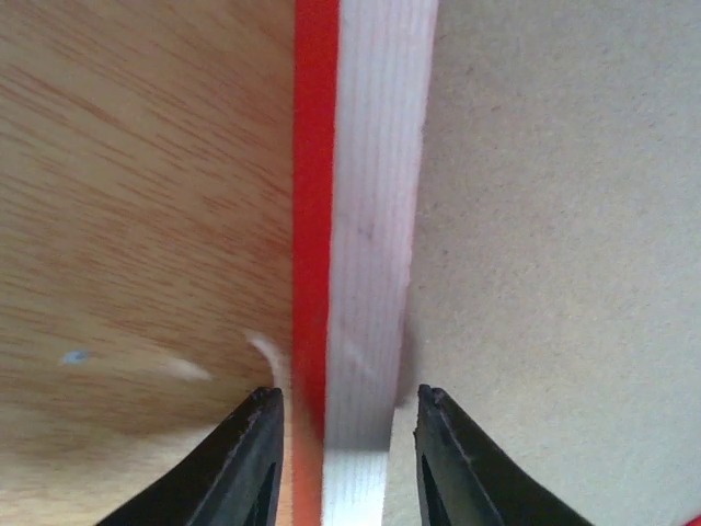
Prompt: how about the spot at (202,173), is it farther than 0.036 m from the camera
(A) Yes (B) No
Response: (A)

Prompt: what depth is the spot at (45,494) at
(A) 0.05 m (B) 0.13 m (C) 0.20 m (D) 0.08 m
Response: (D)

Prompt: How far does the spot at (575,55) lie from the point of view of this shot?
(A) 0.10 m (B) 0.18 m
Response: (A)

Prompt: Estimate, in the real 3D scene, the distance from the spot at (575,55) to the spot at (202,173).
(A) 0.18 m (B) 0.35 m (C) 0.09 m
Response: (C)

Prompt: I need to know: is the spot at (142,437) over 0.21 m from the camera?
(A) Yes (B) No
Response: (B)

